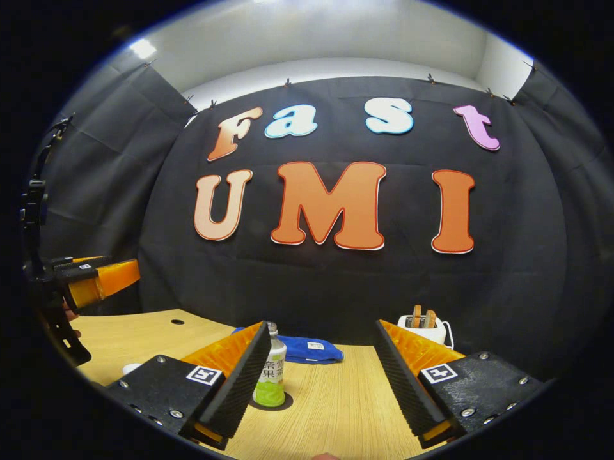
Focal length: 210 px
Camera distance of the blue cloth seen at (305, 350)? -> The camera is 0.45 meters from the blue cloth seen at (305, 350).
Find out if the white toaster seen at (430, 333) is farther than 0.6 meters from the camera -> No.
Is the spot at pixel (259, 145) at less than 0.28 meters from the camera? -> No.
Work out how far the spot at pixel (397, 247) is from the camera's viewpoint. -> It's about 0.51 meters away.
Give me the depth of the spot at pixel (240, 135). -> 0.72 meters from the camera.
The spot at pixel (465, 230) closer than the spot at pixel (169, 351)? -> No.
